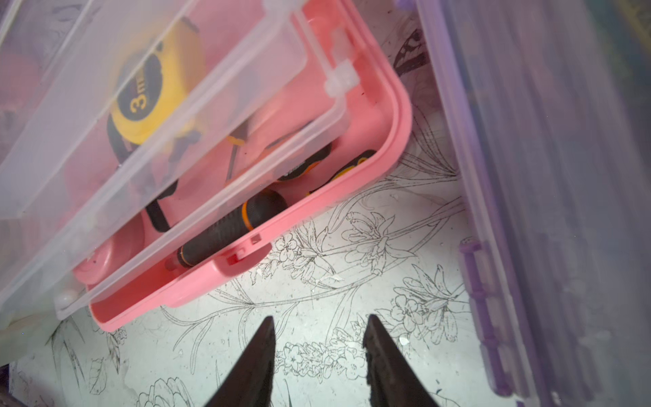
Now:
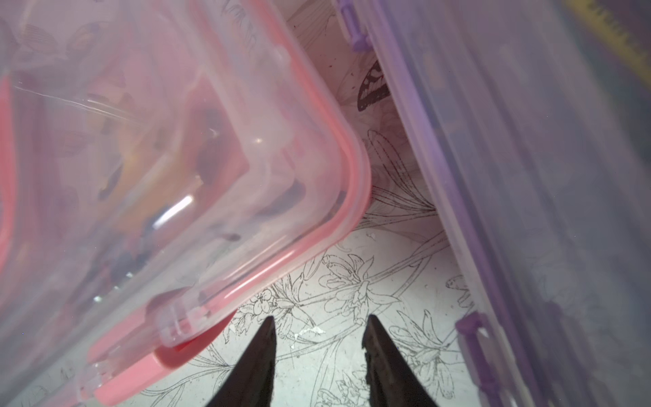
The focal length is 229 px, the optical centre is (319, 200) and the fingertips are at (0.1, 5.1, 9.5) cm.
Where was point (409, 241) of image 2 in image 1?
[430, 203]
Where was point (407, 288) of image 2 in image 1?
[423, 245]
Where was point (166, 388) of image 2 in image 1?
[197, 320]
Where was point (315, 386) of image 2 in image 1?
[331, 325]
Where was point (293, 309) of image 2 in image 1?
[316, 258]
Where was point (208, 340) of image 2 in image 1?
[250, 266]
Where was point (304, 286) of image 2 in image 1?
[328, 238]
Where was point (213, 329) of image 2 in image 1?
[253, 258]
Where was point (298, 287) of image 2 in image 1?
[322, 239]
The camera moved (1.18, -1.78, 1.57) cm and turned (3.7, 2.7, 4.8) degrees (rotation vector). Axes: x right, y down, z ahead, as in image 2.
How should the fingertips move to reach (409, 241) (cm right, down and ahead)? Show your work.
Match in image 1: (430, 203)
Lens distortion: small
With the camera's turn undone = (430, 203) rotated by (-3.7, -2.7, -4.8) degrees = (418, 209)
Disparity in y = 209 - 241 = -32 px
Pixels from centre = 209 - 200 = 9 px
Depth = (focal length × move down - pixels from centre × move ahead) / disparity = (229 × (-1.78) - 9 × 1.57) / (-32) = (-407.62 - 14.13) / (-32) = -421.75 / (-32) = 13.2 cm
Right of the camera ≈ 5.2 cm
Down from the camera ≈ 2.2 cm
From the fingertips = (right, down, depth) - fingertips = (5.2, 2.2, 13.2) - (0.1, 5.1, 9.5) = (5.1, -2.9, 3.7) cm
Is that point where the fingertips would close? no
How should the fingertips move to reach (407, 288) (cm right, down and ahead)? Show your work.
Match in image 1: (423, 245)
Lens distortion: small
With the camera's turn undone = (423, 245) rotated by (-3.7, -2.7, -4.8) degrees = (416, 251)
Disparity in y = 251 - 288 = -37 px
Pixels from centre = 251 - 200 = 51 px
Depth = (focal length × move down - pixels from centre × move ahead) / disparity = (229 × (-1.78) - 51 × 1.57) / (-37) = (-407.62 - 80.07) / (-37) = -487.69 / (-37) = 13.2 cm
Right of the camera ≈ 5.0 cm
Down from the camera ≈ 4.7 cm
From the fingertips = (right, down, depth) - fingertips = (5.0, 4.7, 13.2) - (0.1, 5.1, 9.5) = (4.9, -0.4, 3.7) cm
Is that point where the fingertips would close? no
